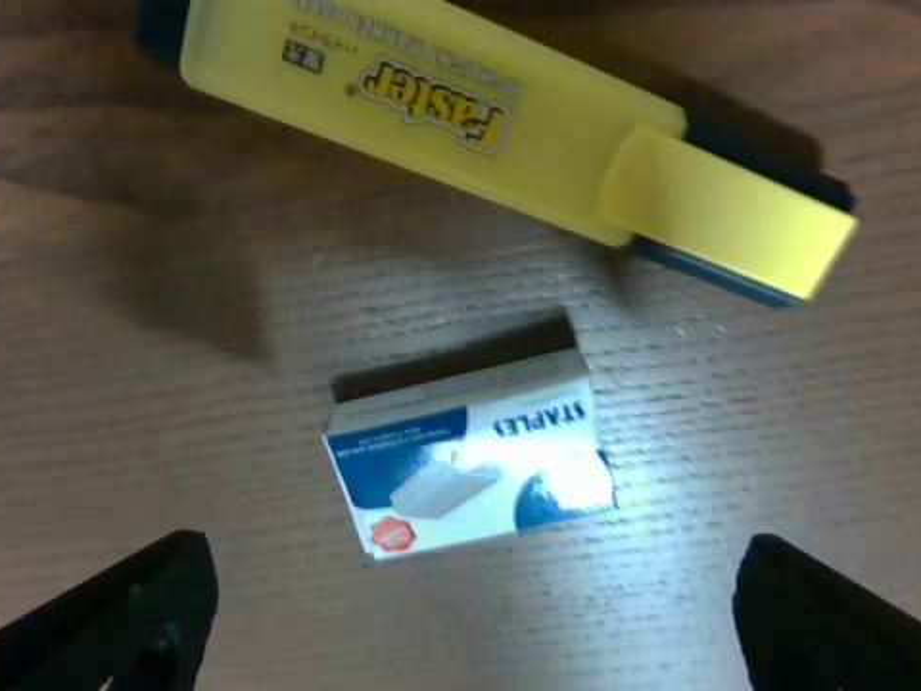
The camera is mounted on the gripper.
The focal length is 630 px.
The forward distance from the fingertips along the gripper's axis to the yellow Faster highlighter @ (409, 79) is 3.1 cm.
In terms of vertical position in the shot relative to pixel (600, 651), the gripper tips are further up.
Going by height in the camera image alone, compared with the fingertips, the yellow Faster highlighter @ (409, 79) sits higher.
